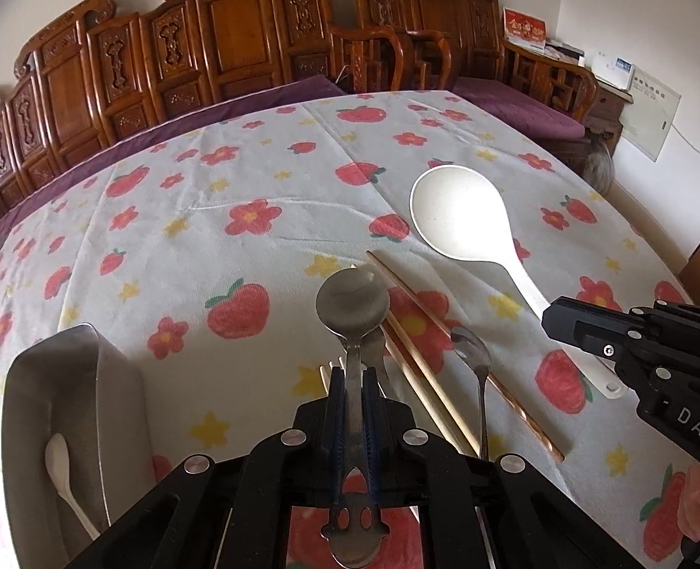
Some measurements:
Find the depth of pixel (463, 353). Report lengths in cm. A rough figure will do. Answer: 19 centimeters
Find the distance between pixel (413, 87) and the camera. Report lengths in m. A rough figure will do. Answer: 0.62 meters
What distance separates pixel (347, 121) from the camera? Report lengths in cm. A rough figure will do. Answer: 43 centimeters
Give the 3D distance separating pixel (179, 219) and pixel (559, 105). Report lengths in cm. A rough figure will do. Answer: 135 centimeters
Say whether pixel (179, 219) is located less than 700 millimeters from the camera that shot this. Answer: yes
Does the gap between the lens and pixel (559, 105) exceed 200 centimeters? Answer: no
